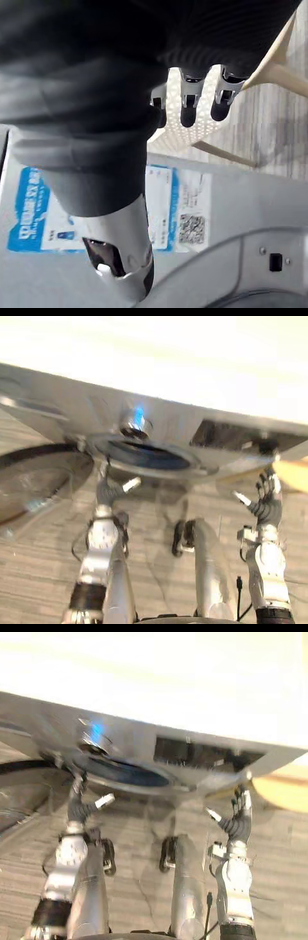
quick check: point (279,140) or the label at (173,205) closer to cam?
The label at (173,205).
Say the depth of point (195,76).
11.1cm.
Next: point (228,126) or point (145,287), which is closer to the camera?
Point (145,287).
Which object lies further away from the lens, point (263,33) or point (22,218)?
Point (22,218).
How far into the scene is point (83,233), counting from the camera?
6.3cm.
Measure the label at (173,205) to point (279,140), straight line.
67.1cm.
